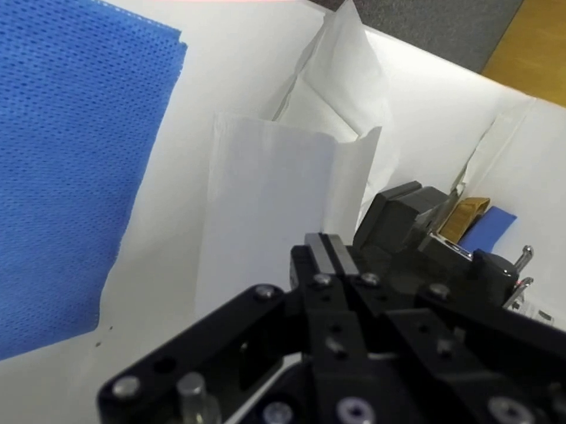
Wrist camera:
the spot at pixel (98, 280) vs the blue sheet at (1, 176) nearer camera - the blue sheet at (1, 176)
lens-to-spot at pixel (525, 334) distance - 4 inches
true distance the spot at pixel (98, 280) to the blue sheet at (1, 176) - 5 inches
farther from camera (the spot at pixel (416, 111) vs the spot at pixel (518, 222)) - the spot at pixel (518, 222)
